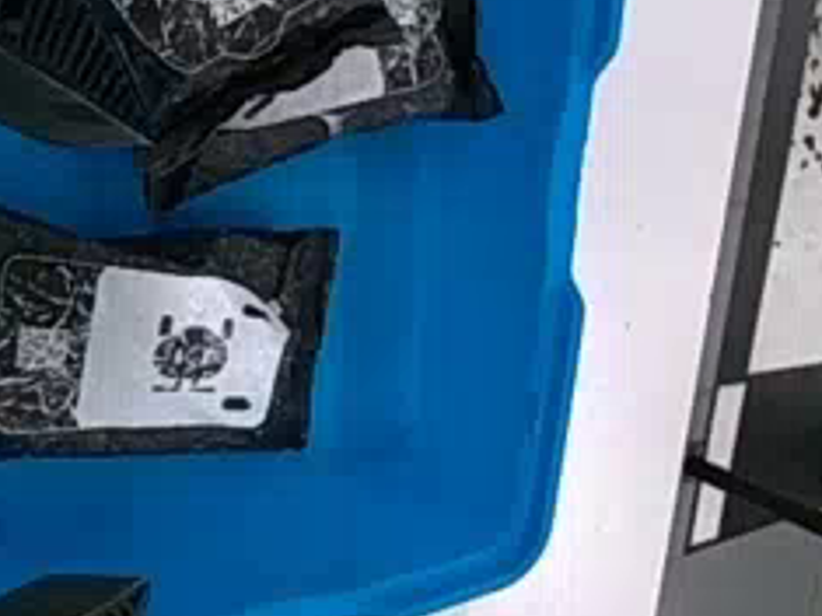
Were the photo reflected across its vertical midline, where would the black packet at (110, 348) end up, left or right?
right

Does dragging the black packet at (110, 348) rightward take it away from the middle of the image?
no

